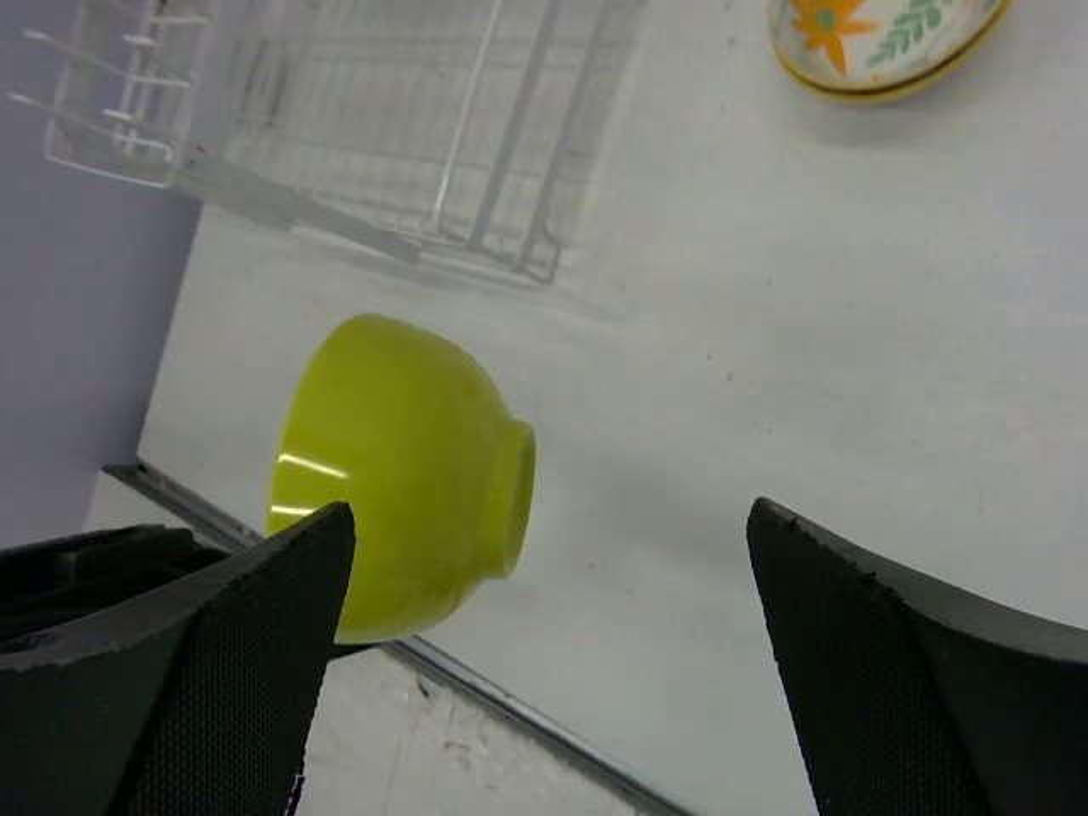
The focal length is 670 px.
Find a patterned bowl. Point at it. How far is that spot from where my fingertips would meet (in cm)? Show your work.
Where the fingertips would meet: pixel (551, 499), depth ~ 14.9 cm
Patterned bowl: pixel (844, 46), depth ~ 39.3 cm
Ahead = object depth - fingertip depth = 39.3 - 14.9 = 24.4 cm
Right of the fingertips ~ 17.2 cm
Down from the fingertips ~ -23.9 cm
Distance = sqrt(ahead**2 + right**2 + down**2) = sqrt(24.4**2 + 17.2**2 + (-23.9)**2) = 38.2 cm
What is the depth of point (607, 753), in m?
0.45
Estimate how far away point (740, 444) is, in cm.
42.5
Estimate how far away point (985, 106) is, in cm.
37.3
